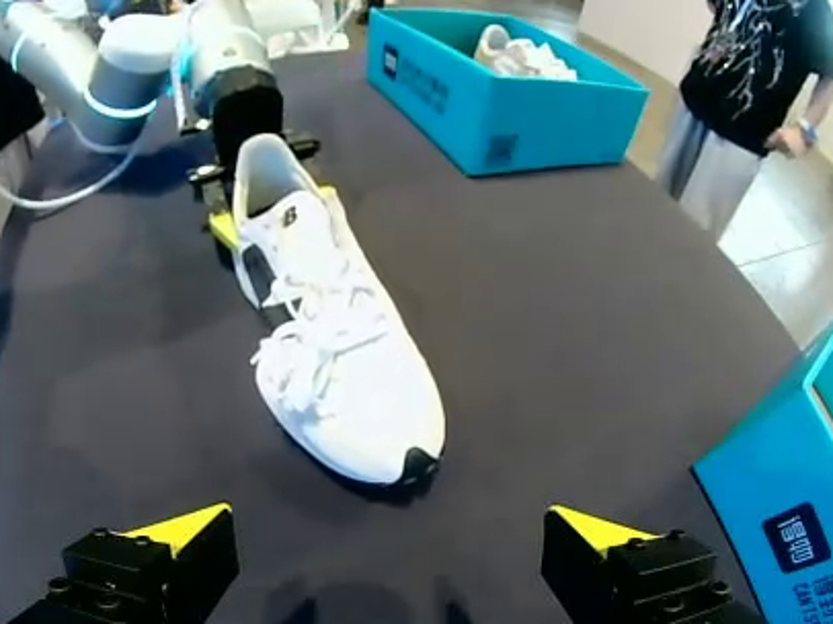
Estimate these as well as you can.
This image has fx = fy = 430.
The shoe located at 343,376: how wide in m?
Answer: roughly 0.095 m
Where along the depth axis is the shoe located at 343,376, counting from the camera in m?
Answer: roughly 0.254 m
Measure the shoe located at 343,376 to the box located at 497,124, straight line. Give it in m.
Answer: roughly 0.369 m
